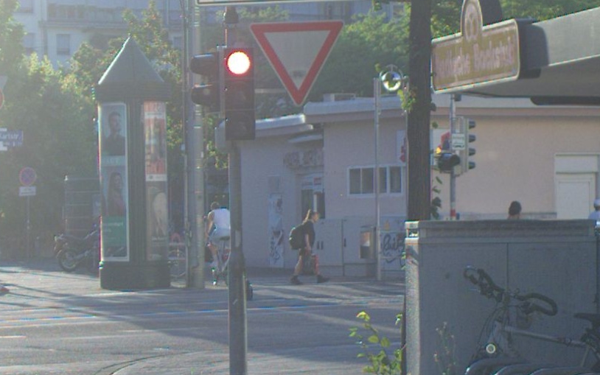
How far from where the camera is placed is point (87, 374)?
2598 centimetres

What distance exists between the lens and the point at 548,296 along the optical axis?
15391 mm

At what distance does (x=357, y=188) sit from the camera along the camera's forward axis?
59071 millimetres

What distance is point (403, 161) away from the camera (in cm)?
5747

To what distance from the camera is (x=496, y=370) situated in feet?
47.4

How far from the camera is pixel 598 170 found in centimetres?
5898

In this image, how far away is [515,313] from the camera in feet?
49.8
